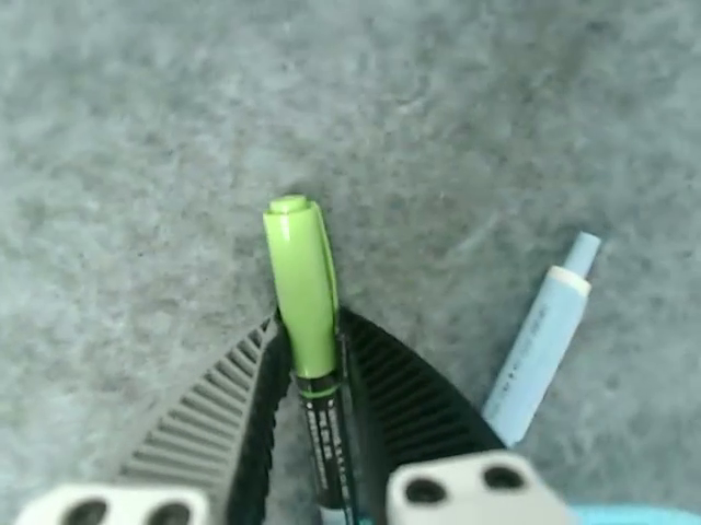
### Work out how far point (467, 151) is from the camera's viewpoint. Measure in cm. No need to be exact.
About 13 cm.

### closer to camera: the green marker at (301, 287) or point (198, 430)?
Point (198, 430) is the nearer one.

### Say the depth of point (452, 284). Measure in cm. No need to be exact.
The depth is 14 cm.

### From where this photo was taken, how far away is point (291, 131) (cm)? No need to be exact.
Point (291, 131) sits about 12 cm away.

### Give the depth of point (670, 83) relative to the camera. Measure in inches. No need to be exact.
It's roughly 5 in from the lens.

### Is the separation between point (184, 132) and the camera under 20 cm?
Yes

